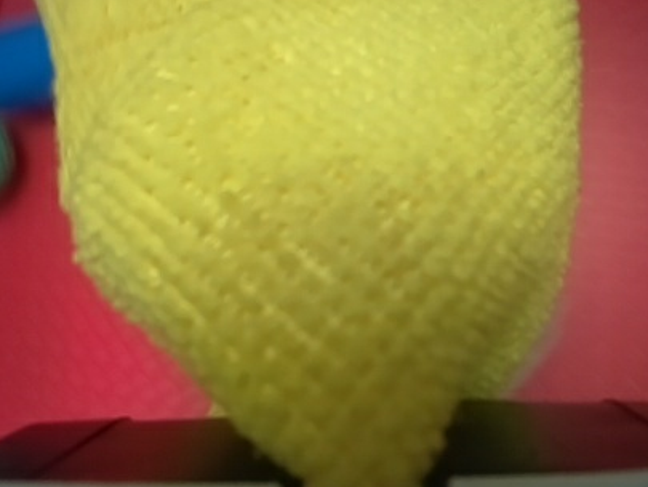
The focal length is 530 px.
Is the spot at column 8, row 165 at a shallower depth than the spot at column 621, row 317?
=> no
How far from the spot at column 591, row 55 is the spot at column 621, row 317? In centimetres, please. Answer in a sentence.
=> The segment joining the spot at column 621, row 317 and the spot at column 591, row 55 has a length of 9.7 cm.
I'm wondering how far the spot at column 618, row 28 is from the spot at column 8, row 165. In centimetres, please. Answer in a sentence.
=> The actual distance between the spot at column 8, row 165 and the spot at column 618, row 28 is close to 24.9 cm.
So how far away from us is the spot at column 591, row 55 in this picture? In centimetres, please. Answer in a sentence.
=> The depth of the spot at column 591, row 55 is 18.8 cm.
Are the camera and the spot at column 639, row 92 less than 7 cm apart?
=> no
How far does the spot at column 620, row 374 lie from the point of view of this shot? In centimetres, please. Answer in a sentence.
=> In this image, the depth of the spot at column 620, row 374 is roughly 18.1 cm.
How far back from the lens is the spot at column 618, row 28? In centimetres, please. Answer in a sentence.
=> In camera coordinates, the spot at column 618, row 28 has a depth of 18.7 cm.
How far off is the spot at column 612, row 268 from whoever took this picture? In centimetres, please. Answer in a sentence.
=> The range from the camera to the spot at column 612, row 268 is 18.3 cm.
